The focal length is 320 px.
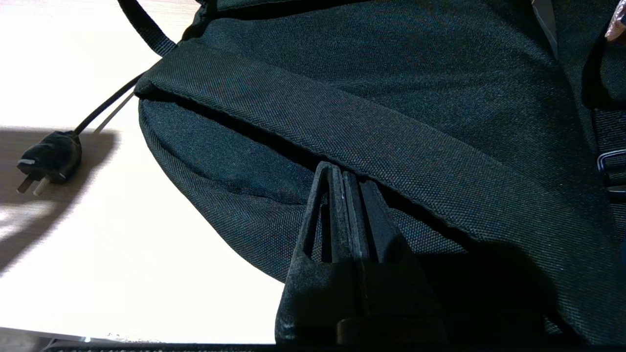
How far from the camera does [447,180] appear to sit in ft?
0.336

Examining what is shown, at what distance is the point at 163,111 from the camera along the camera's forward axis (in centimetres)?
15.5

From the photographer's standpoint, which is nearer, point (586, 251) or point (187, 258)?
point (586, 251)

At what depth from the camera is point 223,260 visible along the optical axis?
21.6 centimetres

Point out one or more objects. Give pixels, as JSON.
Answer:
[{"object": "black bag", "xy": [391, 107]}]

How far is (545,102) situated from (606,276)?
8.1cm

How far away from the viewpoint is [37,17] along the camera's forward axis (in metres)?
0.338

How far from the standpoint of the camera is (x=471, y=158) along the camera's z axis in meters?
0.109

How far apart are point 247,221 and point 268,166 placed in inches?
1.03

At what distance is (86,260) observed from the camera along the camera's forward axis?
21.7 cm

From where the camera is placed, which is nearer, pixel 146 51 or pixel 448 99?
pixel 448 99

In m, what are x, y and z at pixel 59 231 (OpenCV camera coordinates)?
(-0.185, 0.039, 0.228)

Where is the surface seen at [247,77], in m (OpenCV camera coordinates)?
(-0.030, -0.045, 0.140)

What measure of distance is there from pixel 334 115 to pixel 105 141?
238 mm

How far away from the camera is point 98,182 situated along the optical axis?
0.816 ft

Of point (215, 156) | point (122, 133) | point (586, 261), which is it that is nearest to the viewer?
point (586, 261)

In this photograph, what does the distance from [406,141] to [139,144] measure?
236 millimetres

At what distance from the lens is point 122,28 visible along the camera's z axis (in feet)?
1.078
